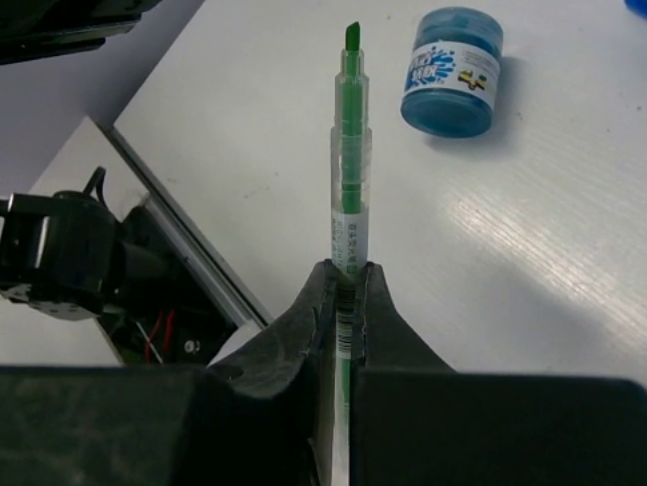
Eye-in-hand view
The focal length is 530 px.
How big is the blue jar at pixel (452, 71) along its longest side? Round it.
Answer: Probably 9 cm.
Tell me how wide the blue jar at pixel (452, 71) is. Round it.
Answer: 6 cm, roughly.
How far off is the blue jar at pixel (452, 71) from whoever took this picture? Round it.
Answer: 34 cm, roughly.
